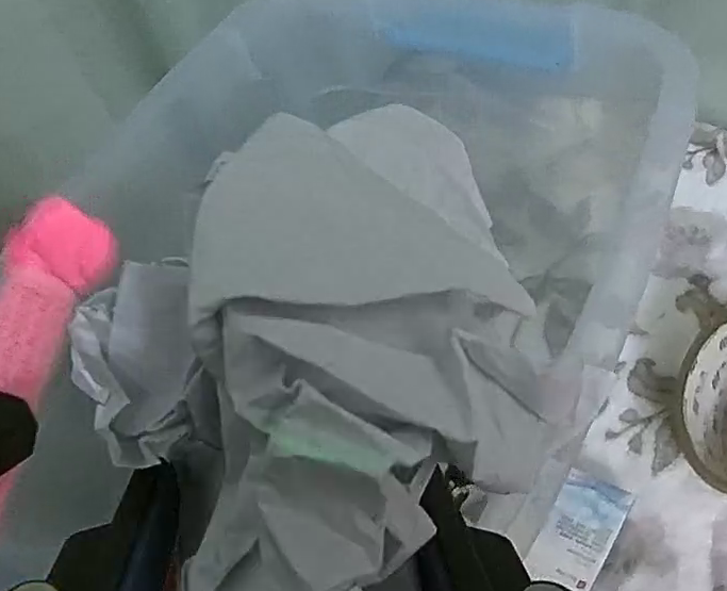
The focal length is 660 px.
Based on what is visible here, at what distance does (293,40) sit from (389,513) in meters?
0.27

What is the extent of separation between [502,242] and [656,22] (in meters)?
0.17

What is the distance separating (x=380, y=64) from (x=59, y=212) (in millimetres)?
183

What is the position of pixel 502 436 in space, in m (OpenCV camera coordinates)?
(0.023, 0.022, 0.103)

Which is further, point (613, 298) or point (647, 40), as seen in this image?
point (647, 40)

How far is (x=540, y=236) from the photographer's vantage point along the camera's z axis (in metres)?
0.38

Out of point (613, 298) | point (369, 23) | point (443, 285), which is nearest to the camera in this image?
point (443, 285)

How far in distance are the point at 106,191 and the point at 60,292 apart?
3.64 inches

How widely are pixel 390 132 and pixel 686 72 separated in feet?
0.50

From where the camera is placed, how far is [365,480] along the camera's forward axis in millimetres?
90

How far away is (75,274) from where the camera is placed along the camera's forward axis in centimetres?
18.0

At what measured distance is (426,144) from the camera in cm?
12.1

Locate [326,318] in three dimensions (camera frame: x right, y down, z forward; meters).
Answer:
(-0.005, 0.003, 0.096)

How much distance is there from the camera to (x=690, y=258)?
1.138 feet

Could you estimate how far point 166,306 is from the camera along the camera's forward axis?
0.11 metres

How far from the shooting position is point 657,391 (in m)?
0.31

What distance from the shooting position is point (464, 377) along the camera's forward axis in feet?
0.32

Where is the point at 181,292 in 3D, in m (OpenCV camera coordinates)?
(-0.031, -0.001, 0.109)

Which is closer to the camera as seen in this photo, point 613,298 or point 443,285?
point 443,285

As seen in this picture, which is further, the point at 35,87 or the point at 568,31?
the point at 35,87

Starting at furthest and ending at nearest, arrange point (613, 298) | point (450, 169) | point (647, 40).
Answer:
point (647, 40)
point (613, 298)
point (450, 169)

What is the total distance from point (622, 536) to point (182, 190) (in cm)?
25.8

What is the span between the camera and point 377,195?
0.10m
